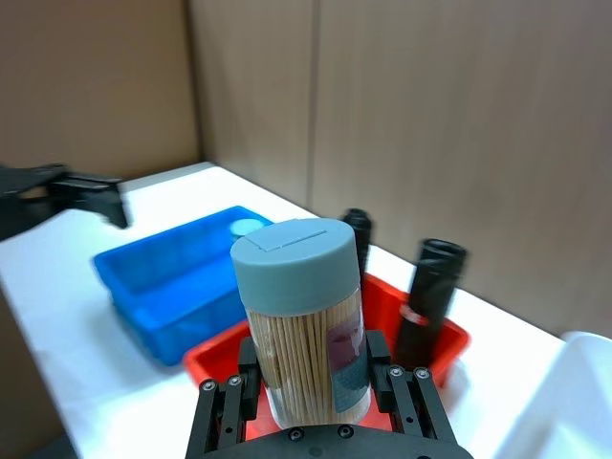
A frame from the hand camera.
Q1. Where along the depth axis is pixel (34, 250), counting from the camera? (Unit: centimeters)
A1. 60.5

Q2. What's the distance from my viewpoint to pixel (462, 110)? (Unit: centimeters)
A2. 48.0

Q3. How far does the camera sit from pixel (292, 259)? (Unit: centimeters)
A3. 11.9

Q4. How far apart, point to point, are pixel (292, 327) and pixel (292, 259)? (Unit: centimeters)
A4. 2.4

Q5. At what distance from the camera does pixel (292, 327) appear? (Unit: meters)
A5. 0.125

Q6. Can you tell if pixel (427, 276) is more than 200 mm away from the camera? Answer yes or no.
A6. yes

